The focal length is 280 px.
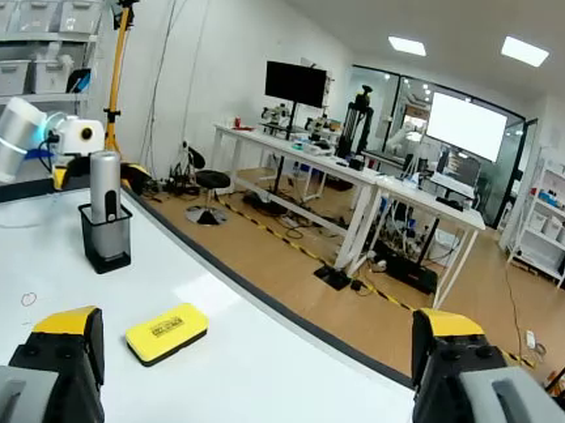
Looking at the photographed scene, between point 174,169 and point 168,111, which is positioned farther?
point 174,169

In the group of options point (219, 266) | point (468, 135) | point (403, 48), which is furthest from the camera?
point (403, 48)

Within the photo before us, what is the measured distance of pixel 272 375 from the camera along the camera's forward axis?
30.8 centimetres

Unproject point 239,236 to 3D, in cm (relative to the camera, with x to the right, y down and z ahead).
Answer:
(-34.2, 20.8, 220.9)

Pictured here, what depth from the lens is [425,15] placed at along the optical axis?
2.41m

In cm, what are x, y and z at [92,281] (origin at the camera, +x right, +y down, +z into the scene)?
(-30.3, 11.9, 35.8)

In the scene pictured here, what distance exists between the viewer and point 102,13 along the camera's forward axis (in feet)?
4.11

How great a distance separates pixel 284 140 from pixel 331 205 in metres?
1.36

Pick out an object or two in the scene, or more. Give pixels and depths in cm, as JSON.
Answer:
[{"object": "eraser", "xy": [166, 332], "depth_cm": 29.9}, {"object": "holder", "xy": [109, 242], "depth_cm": 37.5}]

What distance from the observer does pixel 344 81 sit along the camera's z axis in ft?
17.59

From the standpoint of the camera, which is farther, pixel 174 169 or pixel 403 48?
pixel 403 48

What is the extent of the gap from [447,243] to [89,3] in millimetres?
3625

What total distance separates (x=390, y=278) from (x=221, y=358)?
204.2cm

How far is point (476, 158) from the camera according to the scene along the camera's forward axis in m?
1.70

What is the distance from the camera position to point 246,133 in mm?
2315

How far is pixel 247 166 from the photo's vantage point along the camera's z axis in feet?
13.09

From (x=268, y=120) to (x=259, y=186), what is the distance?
852mm

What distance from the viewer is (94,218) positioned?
1.205 feet
